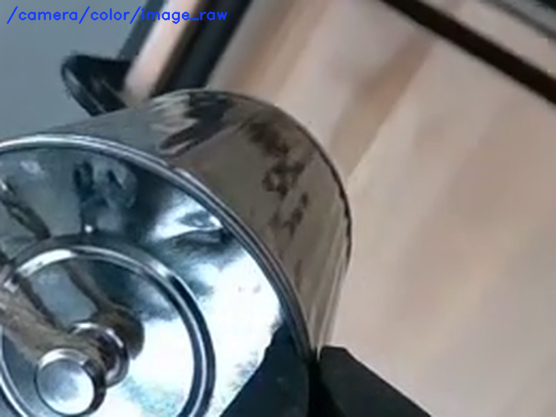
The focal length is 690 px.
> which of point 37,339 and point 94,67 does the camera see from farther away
Point 94,67.
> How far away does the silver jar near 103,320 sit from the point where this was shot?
11cm.
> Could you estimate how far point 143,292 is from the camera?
11cm.
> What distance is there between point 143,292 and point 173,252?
1cm.
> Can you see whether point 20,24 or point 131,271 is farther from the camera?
Point 20,24.
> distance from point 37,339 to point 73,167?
3cm.
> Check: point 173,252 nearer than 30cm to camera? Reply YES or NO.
YES.
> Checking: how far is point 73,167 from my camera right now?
11cm.
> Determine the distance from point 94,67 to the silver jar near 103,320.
29cm.
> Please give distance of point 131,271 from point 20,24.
142cm.
